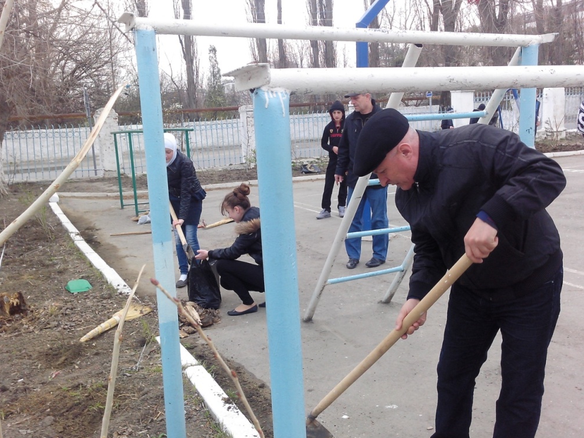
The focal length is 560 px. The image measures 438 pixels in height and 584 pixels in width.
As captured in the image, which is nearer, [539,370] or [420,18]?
[539,370]

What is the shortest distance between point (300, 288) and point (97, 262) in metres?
2.34

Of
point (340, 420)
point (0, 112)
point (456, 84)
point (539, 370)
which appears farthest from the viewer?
point (0, 112)

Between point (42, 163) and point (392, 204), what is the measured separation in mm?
9649

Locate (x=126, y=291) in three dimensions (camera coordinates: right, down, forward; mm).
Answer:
(-1483, 649, 5018)

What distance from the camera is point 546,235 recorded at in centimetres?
205

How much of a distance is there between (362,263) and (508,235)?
12.9ft

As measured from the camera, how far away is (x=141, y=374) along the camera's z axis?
132 inches

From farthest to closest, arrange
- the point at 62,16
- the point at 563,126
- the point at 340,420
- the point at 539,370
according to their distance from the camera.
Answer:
the point at 563,126 → the point at 62,16 → the point at 340,420 → the point at 539,370

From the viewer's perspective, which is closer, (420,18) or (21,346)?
(21,346)

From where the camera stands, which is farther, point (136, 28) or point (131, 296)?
point (136, 28)

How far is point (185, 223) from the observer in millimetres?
5716

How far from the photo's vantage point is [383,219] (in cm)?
546

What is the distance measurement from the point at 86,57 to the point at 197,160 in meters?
5.57

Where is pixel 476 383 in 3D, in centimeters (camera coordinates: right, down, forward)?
(108, 97, 322)

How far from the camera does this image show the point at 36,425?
112 inches

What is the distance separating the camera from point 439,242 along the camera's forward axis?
2.18 metres

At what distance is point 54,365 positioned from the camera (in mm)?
3585

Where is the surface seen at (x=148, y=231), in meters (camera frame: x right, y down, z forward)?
(-2.12, 0.18, 8.29)

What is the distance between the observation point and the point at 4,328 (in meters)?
4.27

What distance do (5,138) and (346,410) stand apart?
13.2 meters

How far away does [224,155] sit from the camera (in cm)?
1625

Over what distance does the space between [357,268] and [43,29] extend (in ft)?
18.8
